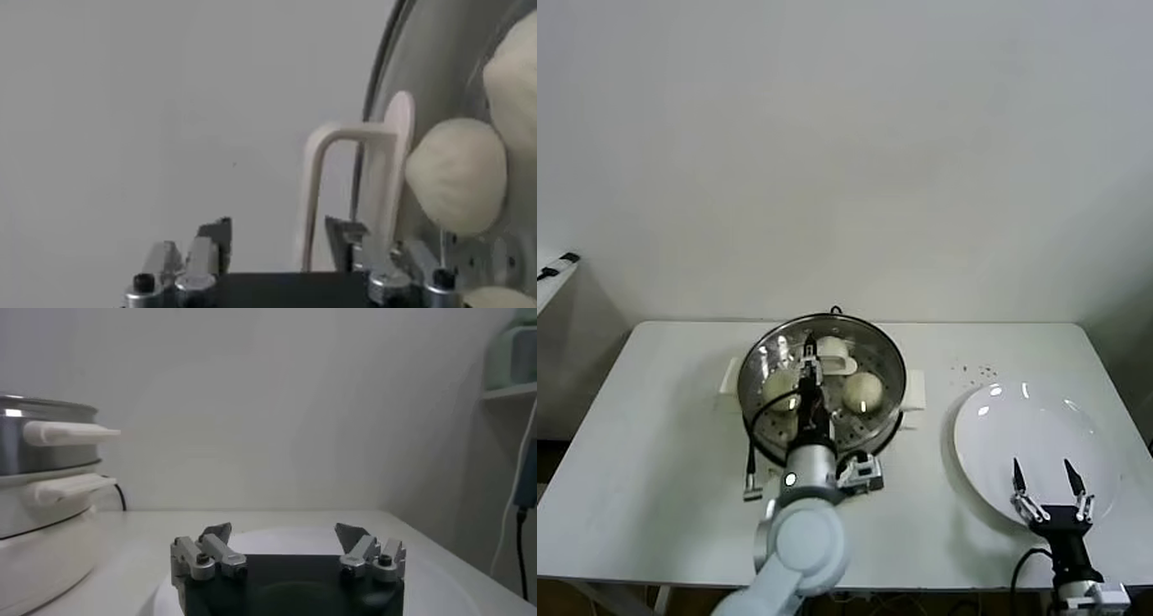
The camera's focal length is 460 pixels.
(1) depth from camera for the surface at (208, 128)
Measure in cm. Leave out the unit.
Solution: 55.8
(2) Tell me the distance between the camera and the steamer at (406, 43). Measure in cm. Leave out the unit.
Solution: 30.6
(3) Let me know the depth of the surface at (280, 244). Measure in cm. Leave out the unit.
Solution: 60.0
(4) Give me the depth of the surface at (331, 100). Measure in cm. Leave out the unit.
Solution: 55.4
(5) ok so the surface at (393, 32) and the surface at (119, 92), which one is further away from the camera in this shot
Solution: surface at (119, 92)
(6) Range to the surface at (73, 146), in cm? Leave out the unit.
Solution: 55.8
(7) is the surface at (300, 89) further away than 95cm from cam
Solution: no
